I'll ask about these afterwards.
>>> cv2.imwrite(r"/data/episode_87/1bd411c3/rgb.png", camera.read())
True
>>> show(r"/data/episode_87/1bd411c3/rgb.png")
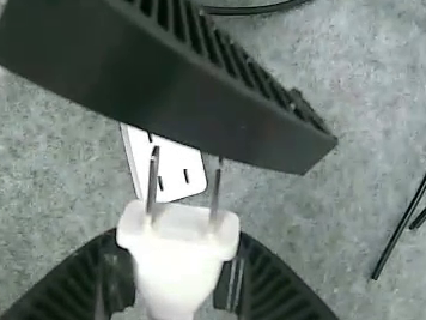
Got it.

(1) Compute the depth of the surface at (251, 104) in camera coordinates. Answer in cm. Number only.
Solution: 9.0
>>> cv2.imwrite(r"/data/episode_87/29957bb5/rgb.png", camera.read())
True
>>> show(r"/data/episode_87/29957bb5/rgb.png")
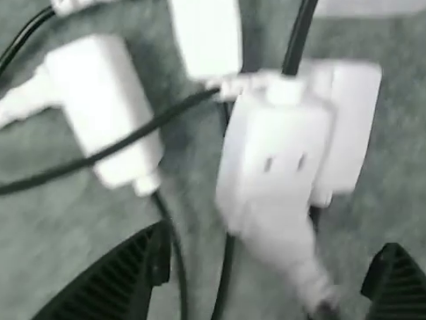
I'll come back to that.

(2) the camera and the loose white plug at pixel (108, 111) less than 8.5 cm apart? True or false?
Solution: False.
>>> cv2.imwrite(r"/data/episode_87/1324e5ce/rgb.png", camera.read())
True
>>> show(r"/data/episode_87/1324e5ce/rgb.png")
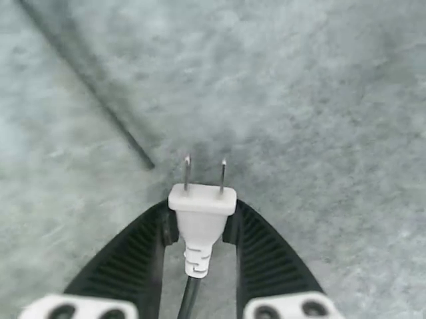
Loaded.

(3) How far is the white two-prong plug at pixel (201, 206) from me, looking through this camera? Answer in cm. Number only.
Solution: 10.7
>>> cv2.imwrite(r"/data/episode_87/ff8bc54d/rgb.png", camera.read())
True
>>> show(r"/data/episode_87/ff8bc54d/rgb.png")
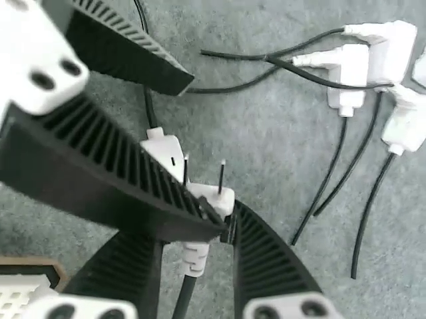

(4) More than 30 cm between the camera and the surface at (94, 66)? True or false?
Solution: False.
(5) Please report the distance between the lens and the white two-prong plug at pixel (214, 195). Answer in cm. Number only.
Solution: 11.0
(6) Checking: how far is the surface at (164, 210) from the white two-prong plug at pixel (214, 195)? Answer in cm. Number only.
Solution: 3.3
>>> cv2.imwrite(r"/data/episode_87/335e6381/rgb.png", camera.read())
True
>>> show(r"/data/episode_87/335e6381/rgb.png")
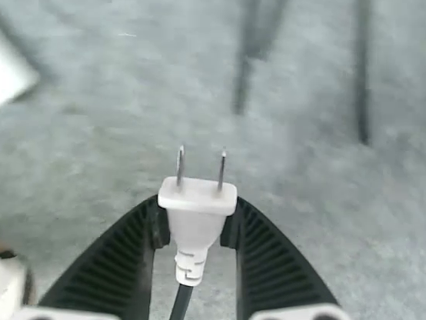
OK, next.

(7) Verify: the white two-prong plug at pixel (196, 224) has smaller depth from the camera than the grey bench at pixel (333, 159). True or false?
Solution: True.
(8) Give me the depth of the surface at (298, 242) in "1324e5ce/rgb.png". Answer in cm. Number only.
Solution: 13.7
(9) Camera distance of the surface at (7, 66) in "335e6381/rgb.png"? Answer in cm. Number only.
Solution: 18.7
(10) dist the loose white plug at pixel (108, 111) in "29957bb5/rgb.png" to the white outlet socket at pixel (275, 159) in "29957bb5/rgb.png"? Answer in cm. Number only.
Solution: 5.8
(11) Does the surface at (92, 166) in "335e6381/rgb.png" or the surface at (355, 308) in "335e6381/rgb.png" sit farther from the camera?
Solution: surface at (355, 308) in "335e6381/rgb.png"
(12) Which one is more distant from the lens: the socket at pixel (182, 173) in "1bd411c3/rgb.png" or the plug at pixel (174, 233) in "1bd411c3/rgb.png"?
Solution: socket
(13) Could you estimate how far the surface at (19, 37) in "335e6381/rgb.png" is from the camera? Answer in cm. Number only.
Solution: 19.0
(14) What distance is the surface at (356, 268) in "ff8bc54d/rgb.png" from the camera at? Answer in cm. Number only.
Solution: 30.1
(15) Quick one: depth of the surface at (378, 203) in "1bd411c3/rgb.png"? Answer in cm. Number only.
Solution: 29.0
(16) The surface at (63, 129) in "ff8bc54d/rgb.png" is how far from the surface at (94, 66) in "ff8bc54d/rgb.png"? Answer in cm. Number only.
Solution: 6.5
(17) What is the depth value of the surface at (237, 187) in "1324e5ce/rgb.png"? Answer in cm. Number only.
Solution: 12.4
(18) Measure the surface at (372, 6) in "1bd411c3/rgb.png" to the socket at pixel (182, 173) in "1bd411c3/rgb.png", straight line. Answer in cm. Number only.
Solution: 13.1
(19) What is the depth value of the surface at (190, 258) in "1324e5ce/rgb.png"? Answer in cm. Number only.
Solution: 12.0
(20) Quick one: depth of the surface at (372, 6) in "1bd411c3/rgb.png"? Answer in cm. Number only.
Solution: 27.4
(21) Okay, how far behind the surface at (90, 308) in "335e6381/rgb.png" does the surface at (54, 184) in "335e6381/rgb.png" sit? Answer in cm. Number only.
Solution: 14.8
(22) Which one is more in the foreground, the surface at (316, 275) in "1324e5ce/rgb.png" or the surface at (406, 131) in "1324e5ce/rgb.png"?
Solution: surface at (406, 131) in "1324e5ce/rgb.png"
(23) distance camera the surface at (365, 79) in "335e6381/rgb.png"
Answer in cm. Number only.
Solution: 20.3
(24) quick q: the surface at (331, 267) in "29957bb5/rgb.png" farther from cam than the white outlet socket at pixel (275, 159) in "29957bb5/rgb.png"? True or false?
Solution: True.
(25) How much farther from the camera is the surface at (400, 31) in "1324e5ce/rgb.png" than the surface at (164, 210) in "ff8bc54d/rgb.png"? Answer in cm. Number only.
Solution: 2.9
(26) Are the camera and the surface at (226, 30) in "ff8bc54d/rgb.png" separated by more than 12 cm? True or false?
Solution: True.
